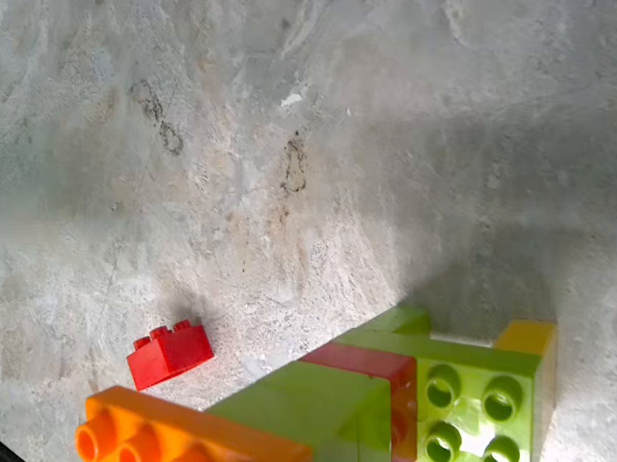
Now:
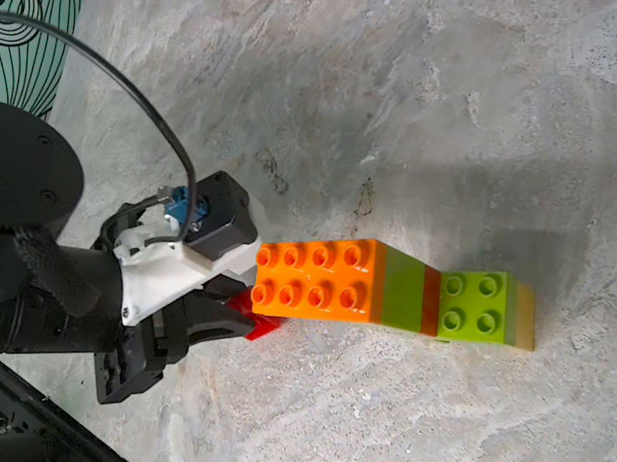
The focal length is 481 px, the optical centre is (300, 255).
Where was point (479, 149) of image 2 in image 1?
[466, 85]
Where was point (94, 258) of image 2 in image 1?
moved
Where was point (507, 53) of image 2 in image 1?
out of view
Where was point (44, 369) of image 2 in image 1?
out of view
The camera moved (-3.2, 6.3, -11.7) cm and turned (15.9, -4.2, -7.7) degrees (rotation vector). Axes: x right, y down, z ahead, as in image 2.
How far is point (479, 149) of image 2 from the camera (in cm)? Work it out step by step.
Same point in image 1: (466, 85)
Lens distortion: small, but non-square pixels can throw off triangulation
Depth ≈ 29.9 cm
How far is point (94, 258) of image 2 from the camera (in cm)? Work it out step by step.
Same point in image 1: it moved, so can't triangulate
Depth ≈ 27.1 cm
